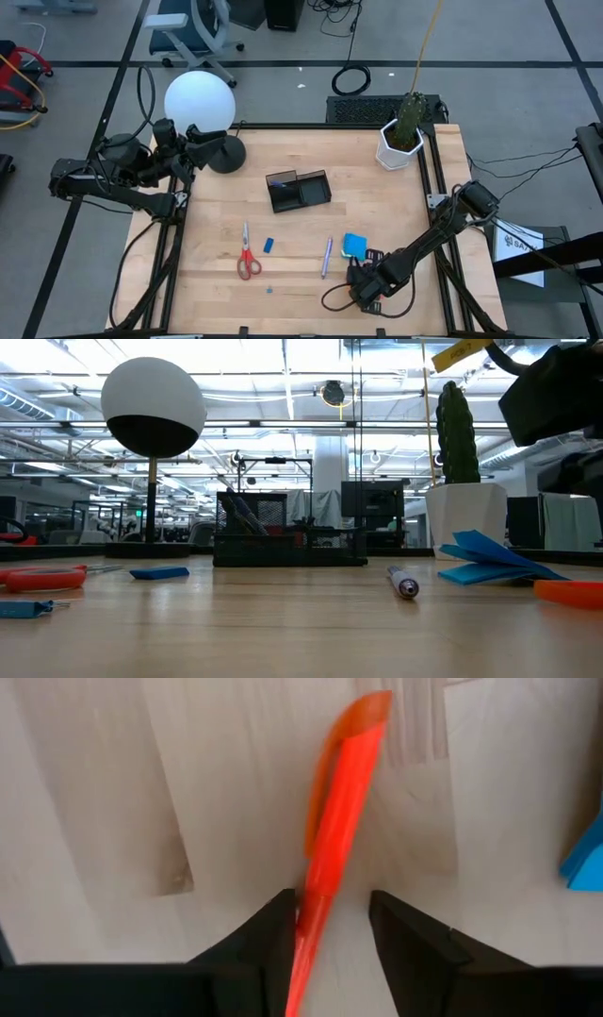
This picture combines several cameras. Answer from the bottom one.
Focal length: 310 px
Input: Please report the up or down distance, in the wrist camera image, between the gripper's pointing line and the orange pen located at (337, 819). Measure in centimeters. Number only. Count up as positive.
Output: 3.2
